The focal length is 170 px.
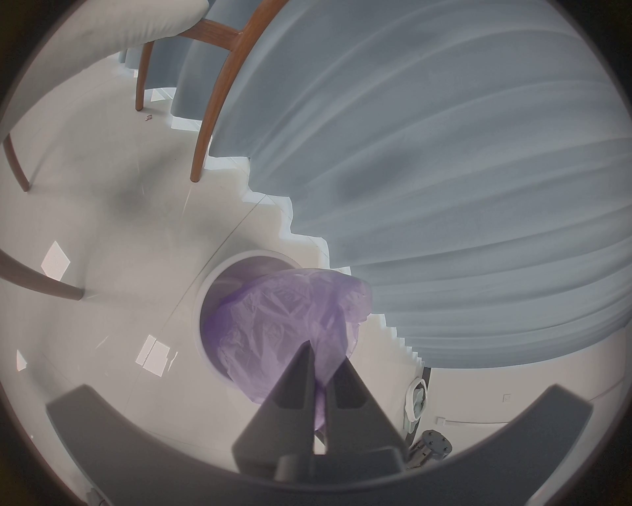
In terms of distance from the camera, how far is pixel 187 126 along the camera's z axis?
38.2cm

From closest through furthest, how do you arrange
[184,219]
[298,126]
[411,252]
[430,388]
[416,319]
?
[298,126]
[184,219]
[411,252]
[416,319]
[430,388]

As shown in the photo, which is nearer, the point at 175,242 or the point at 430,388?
the point at 175,242

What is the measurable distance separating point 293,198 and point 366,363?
0.868m

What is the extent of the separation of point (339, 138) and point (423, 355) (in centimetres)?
169.4

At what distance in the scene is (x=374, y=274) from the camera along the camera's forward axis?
2.217ft

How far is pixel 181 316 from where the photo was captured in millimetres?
327

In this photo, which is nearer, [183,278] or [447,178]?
[447,178]

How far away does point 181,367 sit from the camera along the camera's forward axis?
0.291 meters

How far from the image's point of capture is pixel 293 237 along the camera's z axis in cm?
61.8

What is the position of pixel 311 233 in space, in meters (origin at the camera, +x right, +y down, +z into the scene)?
(-0.017, -0.069, 0.592)

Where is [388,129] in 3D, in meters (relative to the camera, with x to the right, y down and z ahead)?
(0.152, -0.259, 0.291)

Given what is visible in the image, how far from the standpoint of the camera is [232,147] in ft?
1.378

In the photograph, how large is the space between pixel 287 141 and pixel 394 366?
1.405 meters

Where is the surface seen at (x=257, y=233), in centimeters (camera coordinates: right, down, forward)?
(-18.4, -6.5, 52.4)

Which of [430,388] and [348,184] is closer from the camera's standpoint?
[348,184]

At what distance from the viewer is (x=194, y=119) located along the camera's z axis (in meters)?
0.374

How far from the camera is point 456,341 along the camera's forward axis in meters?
0.771

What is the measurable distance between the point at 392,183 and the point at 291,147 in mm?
232

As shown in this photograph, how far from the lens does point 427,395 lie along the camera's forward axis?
1.264 m

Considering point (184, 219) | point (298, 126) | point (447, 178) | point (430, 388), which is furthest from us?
point (430, 388)

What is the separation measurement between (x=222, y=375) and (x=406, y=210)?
507 millimetres

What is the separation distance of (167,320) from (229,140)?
483mm
